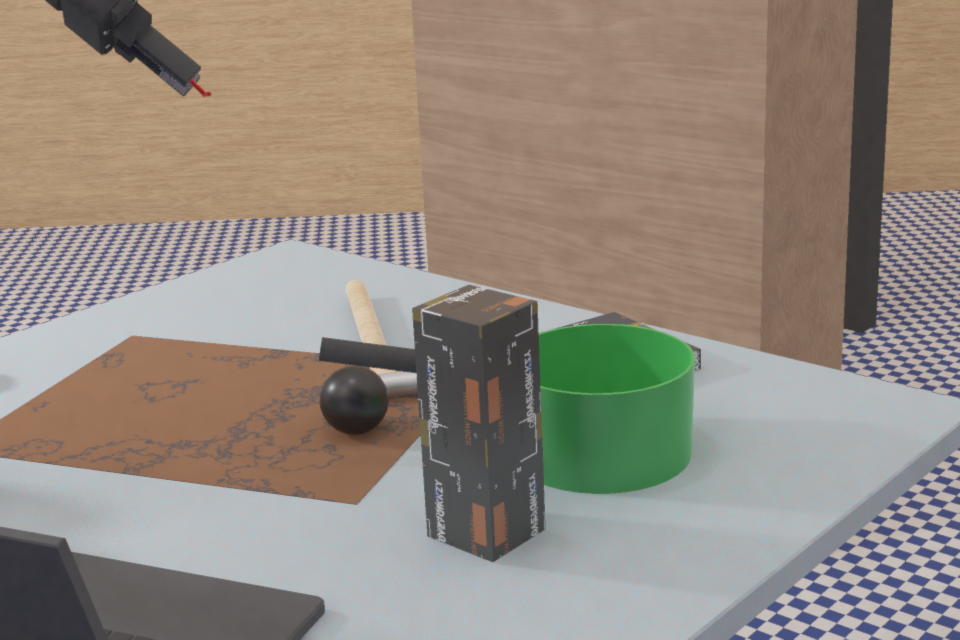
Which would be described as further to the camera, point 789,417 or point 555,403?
point 789,417

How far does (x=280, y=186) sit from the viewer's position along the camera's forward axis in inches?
194.22

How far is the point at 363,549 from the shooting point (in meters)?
1.187

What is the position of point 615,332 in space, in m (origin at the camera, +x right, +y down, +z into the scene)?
(0.129, 0.012, 1.379)

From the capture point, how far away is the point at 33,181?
16.208ft

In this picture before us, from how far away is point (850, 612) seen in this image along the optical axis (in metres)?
2.490

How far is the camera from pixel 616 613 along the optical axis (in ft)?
3.539

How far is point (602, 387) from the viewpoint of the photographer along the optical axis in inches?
55.12

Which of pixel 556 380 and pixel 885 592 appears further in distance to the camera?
pixel 885 592

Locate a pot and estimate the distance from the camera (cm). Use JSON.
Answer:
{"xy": [593, 424], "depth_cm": 123.5}

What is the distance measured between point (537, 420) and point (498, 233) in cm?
165.3

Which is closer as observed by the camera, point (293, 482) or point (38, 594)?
point (38, 594)

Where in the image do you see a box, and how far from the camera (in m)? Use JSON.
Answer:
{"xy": [480, 419], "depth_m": 1.117}

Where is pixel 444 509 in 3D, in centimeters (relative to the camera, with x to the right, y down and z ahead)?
(-2.9, 15.4, 117.7)

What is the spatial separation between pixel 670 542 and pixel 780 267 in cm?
137.2

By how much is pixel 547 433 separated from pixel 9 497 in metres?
0.490

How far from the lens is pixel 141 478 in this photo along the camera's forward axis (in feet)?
4.366

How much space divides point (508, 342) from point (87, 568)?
1.256ft

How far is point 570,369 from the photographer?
1391 mm
